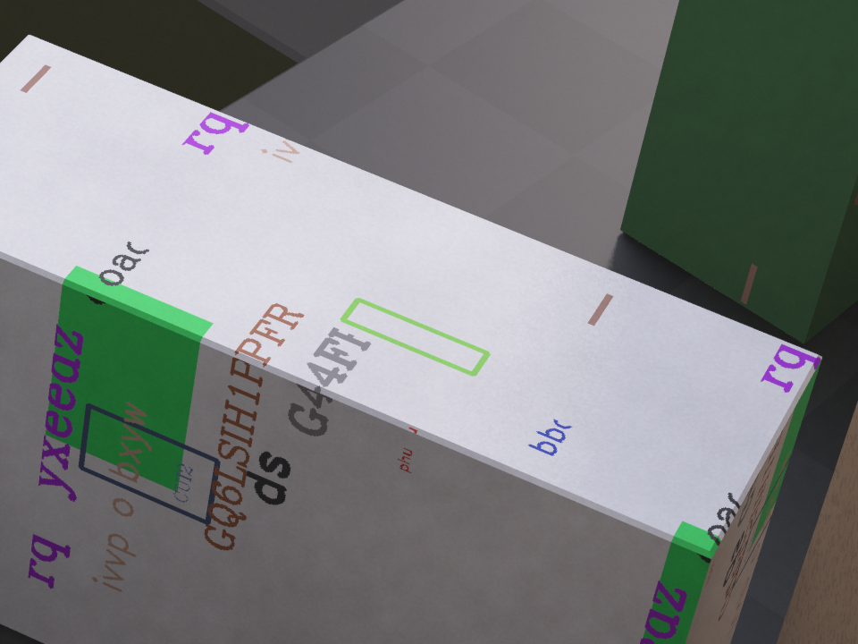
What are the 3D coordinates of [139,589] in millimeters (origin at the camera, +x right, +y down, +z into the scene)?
(-55, 51, 614)

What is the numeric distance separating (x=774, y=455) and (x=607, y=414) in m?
0.033

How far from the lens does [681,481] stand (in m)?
0.562

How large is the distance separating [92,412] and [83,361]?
12 mm

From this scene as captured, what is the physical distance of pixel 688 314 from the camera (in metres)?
0.597

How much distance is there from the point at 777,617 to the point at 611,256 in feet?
0.380

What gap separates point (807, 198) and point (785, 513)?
73 mm

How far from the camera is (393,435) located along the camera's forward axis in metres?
0.564

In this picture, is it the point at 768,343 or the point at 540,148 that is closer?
the point at 768,343

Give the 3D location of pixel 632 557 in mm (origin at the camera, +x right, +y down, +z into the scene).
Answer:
(35, 41, 557)

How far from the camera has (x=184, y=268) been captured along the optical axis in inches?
22.97

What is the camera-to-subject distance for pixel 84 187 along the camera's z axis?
23.47 inches

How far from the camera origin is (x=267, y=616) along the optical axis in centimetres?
60.4

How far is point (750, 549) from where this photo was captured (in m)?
0.608

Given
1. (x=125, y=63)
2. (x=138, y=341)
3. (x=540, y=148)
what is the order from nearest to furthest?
(x=138, y=341) → (x=540, y=148) → (x=125, y=63)

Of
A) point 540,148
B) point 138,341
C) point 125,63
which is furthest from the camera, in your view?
point 125,63

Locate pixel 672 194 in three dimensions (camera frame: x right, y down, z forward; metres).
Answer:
(0.056, -0.029, 0.746)

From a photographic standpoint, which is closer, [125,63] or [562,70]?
[562,70]

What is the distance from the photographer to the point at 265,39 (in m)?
2.014

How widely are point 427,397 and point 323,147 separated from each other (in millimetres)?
209

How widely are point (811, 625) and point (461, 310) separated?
91 mm

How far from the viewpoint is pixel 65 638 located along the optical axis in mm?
631
